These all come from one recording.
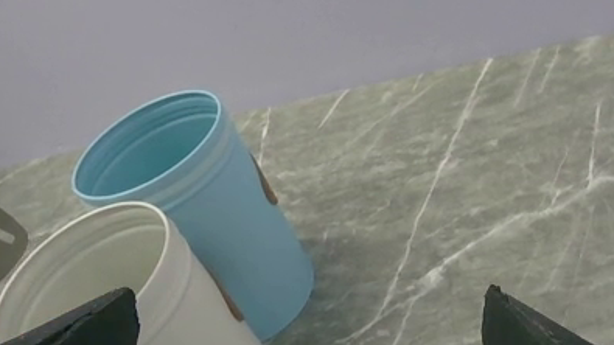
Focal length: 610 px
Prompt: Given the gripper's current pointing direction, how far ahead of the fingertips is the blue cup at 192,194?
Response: Approx. 17.0 centimeters.

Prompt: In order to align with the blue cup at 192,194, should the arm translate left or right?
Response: Left.

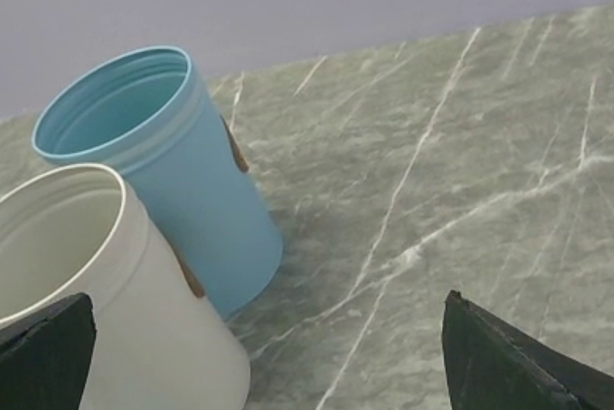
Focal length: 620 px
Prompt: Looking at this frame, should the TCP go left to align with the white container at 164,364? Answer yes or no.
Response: Yes.

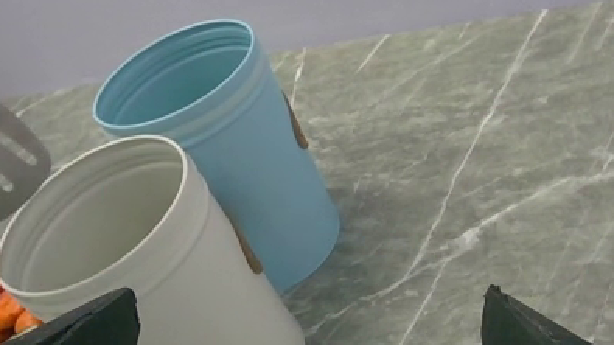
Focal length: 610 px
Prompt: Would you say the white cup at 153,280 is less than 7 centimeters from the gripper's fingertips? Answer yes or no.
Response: No.

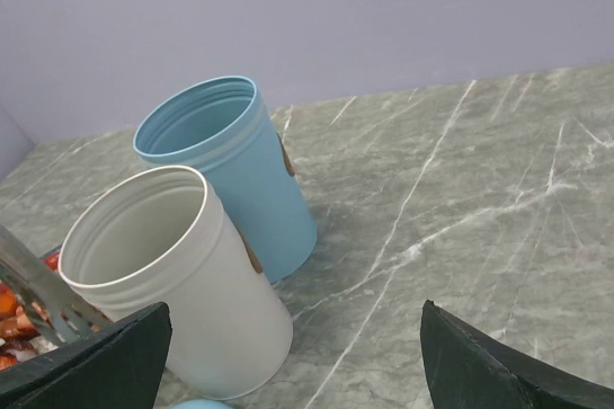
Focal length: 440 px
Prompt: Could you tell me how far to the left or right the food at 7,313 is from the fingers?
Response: Left by 31.6 centimeters.

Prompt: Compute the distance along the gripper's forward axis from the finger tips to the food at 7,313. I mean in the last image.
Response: Approx. 17.1 centimeters.

